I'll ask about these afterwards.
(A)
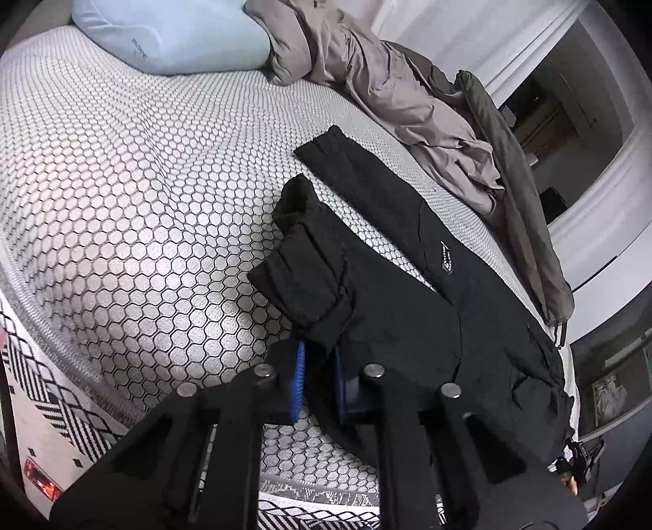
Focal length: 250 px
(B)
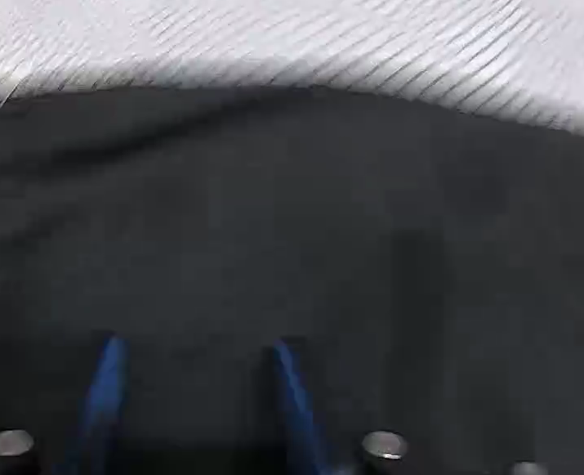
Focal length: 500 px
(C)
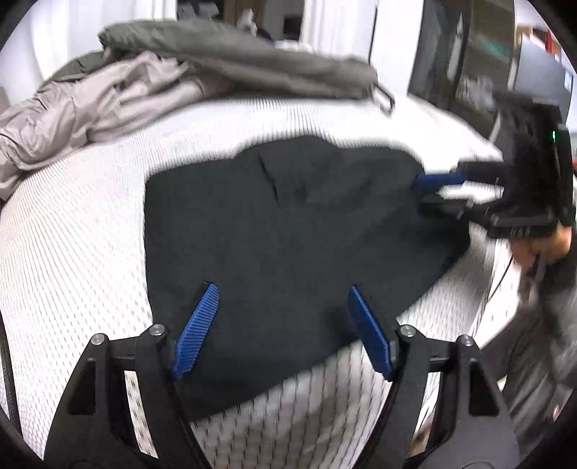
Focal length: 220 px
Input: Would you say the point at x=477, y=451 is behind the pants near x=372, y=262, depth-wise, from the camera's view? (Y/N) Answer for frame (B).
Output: N.
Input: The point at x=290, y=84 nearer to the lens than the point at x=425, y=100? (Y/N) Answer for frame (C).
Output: Y.
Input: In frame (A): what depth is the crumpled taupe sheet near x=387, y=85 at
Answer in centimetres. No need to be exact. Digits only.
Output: 56
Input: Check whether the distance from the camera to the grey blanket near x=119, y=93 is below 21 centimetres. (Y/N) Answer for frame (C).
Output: N.
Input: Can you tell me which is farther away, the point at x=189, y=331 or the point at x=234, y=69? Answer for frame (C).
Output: point at x=234, y=69
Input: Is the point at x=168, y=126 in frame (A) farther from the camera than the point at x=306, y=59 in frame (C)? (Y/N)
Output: N.
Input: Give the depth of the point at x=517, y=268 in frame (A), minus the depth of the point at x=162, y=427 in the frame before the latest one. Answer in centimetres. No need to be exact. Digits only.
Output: 57
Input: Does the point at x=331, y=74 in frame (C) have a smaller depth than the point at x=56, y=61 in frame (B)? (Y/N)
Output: N.
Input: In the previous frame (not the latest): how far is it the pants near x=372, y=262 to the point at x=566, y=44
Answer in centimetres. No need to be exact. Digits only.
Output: 27
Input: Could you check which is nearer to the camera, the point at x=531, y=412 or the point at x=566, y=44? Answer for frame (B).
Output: point at x=531, y=412
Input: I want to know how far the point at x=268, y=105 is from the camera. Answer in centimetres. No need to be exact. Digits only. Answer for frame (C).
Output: 54
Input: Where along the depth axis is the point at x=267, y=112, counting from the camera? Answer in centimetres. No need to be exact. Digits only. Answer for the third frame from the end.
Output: 31
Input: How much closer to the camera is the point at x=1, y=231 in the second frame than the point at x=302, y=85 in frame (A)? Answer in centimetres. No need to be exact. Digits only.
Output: 37
